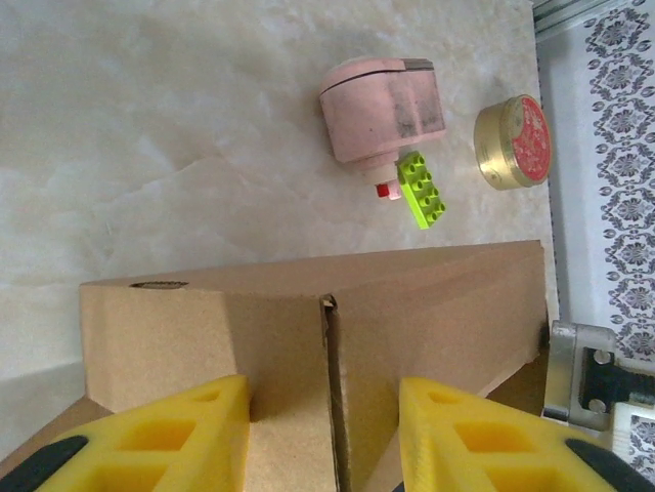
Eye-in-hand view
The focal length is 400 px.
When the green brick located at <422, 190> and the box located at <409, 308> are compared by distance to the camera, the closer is the box.
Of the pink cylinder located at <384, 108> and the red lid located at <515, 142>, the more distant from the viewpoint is the red lid.
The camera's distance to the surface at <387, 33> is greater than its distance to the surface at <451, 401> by 27.7 cm.
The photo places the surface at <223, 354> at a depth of 10.1 cm.
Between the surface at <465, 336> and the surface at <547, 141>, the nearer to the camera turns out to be the surface at <465, 336>.
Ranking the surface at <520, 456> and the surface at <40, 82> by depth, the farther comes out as the surface at <40, 82>.
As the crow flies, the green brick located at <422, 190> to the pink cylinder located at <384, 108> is 11.1 cm.
